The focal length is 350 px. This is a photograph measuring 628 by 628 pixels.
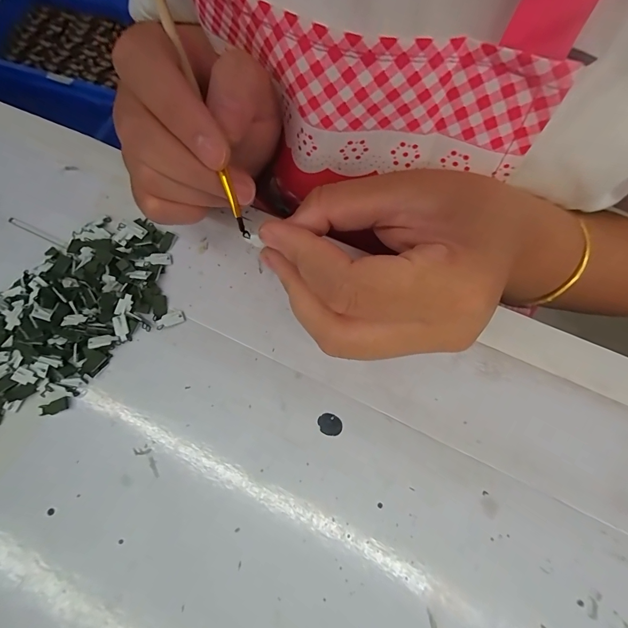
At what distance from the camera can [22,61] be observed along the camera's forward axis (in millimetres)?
874

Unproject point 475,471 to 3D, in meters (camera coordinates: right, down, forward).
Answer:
(0.072, 0.071, 0.157)

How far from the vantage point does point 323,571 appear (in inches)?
5.70

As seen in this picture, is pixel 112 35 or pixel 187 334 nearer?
pixel 187 334

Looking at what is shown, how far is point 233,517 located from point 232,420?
4.2 cm

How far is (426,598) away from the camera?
0.14 m

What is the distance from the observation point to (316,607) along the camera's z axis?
140mm

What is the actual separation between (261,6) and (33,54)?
1.14 metres

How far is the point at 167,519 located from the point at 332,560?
75 millimetres

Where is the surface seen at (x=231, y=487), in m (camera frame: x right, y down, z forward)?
(-0.038, 0.080, 0.158)

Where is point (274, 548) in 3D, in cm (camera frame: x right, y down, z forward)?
(-1.7, 10.2, 14.9)

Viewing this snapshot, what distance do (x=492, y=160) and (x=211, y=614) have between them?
23.0 cm

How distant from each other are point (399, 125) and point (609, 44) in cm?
7.5

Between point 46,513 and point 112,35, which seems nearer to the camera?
point 46,513

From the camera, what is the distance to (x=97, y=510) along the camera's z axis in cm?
15.6

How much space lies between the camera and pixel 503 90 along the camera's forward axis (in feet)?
0.46

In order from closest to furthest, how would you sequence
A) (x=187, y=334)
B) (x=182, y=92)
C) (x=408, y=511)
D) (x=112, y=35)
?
(x=182, y=92) → (x=408, y=511) → (x=187, y=334) → (x=112, y=35)

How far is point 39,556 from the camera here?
0.15m

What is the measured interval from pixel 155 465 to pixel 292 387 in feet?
0.24

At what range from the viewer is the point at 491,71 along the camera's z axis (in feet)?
0.44

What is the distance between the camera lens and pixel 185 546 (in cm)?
15.0

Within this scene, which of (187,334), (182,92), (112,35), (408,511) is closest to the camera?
(182,92)
